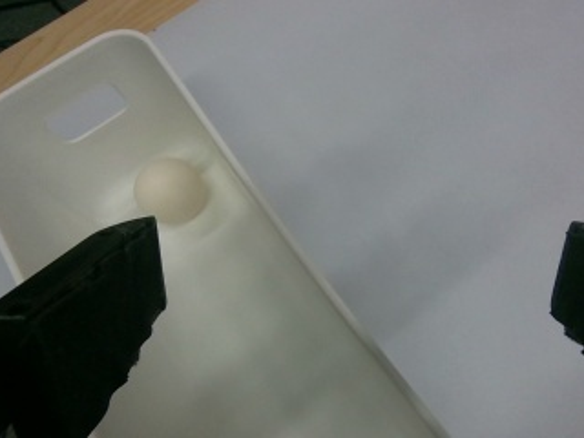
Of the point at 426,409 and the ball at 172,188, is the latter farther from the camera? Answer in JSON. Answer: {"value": true}
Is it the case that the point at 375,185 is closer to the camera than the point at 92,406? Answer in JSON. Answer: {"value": false}
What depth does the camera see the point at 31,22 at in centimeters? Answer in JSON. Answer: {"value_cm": 130.6}
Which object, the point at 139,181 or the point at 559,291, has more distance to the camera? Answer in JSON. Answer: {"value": "point at 139,181"}
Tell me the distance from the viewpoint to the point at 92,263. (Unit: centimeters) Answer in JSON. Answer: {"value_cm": 6.9}
